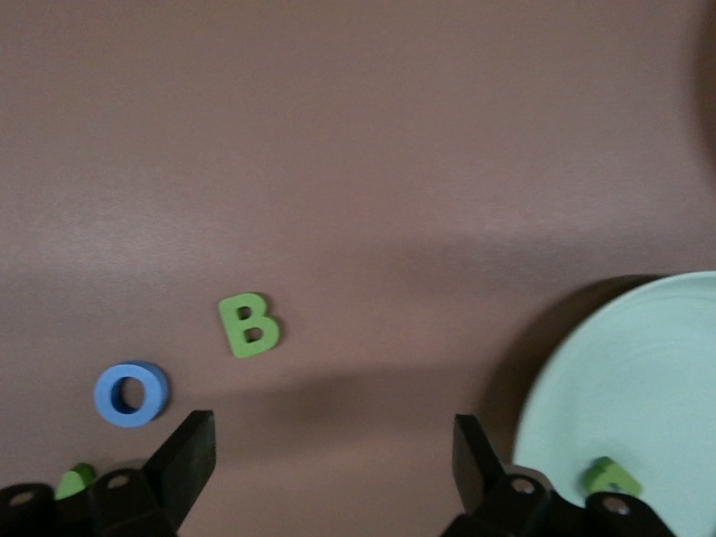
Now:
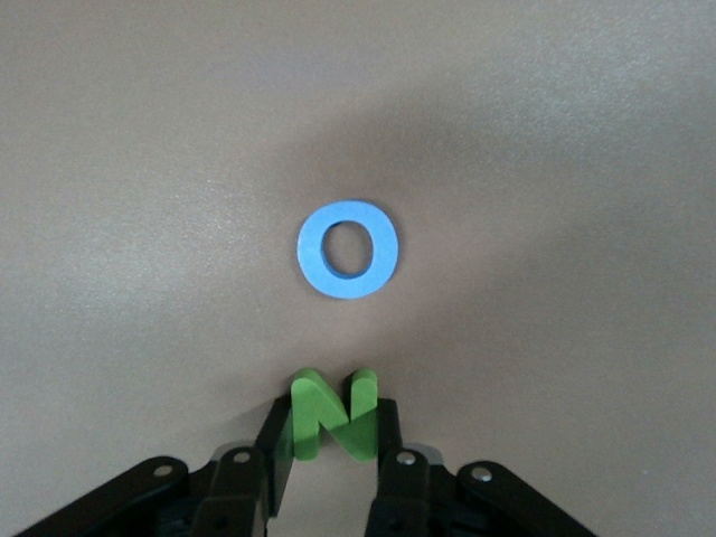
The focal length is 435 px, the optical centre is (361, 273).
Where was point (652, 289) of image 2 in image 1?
[322, 478]
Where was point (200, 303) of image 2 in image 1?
[22, 396]
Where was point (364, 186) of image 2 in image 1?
[156, 356]
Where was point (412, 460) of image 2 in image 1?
on the gripper
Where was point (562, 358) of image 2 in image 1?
[252, 506]
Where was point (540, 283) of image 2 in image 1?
[251, 452]
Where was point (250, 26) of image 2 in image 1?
[118, 241]
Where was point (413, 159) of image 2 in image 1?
[192, 350]
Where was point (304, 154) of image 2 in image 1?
[126, 326]
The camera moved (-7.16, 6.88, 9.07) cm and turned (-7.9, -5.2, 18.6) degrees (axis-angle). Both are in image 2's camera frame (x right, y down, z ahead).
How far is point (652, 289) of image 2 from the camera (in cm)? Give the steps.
In image 1: (322, 478)
Lens distortion: small
With the camera's turn undone = (322, 478) rotated by (7.9, 5.2, -18.6) degrees = (417, 405)
Disparity in x = 417 - 652 = -235 px
Pixels from centre = 417 - 361 = 56 px
Depth = (focal length × move right - pixels from centre × move ahead) / disparity = (435 × (-7.16) - 56 × 9.07) / (-235) = (-3114.6 - 507.92) / (-235) = -3622.52 / (-235) = 15.4 cm
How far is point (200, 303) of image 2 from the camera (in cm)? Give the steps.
In image 1: (22, 396)
Lens distortion: small
With the camera's turn undone = (22, 396) rotated by (7.9, 5.2, -18.6) degrees = (134, 414)
Disparity in y = 414 - 303 = 111 px
Pixels from centre = 414 - 273 = 141 px
Depth = (focal length × move down - pixels from centre × move ahead) / disparity = (435 × 6.88 - 141 × 9.07) / 111 = (2992.8 - 1278.87) / 111 = 1713.93 / 111 = 15.4 cm
